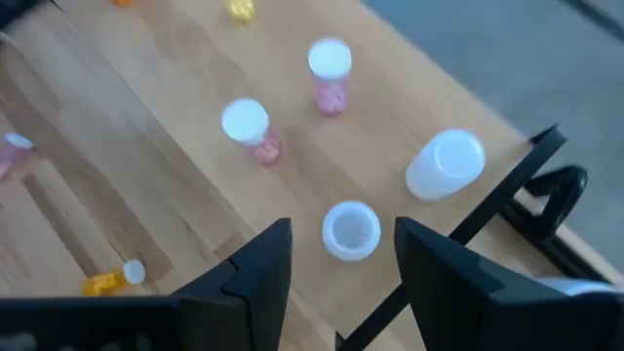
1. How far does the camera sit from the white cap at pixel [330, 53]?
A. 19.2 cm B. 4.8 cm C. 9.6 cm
A
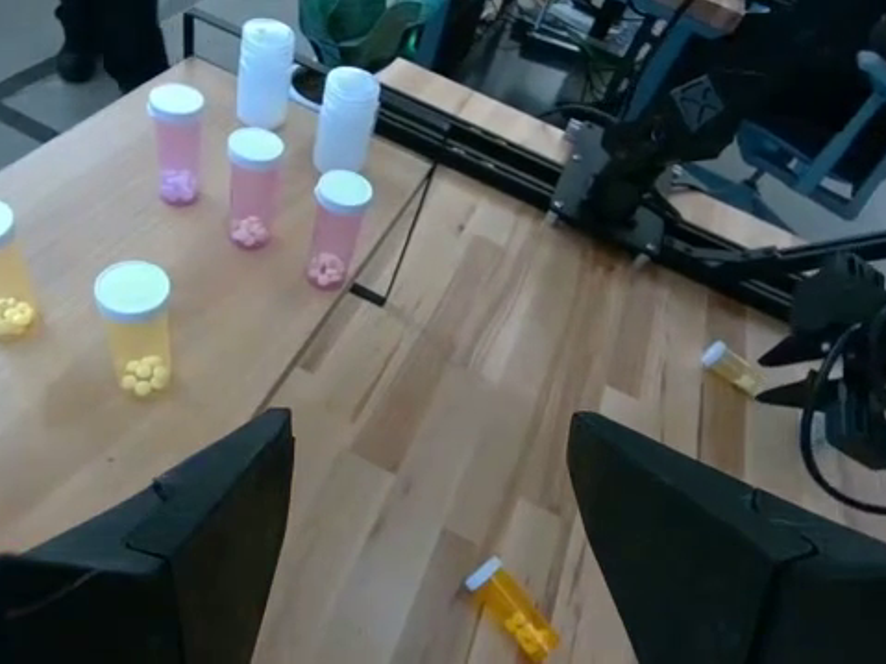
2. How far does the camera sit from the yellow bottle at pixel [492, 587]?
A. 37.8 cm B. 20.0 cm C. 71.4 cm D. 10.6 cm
A
